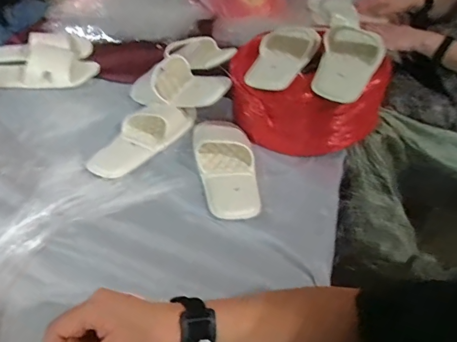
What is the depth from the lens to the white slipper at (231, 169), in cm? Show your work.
Edges: (214, 120), (240, 219)
True size across the view ≈ 17.9 cm
Size in the image = √((240 - 214)² + (219 - 120)²) = 102 px
Focal length ≈ 380 px
Distance from the camera = focal length · true size / size in the image = 380 · 17.9 / 102 = 66.7 cm
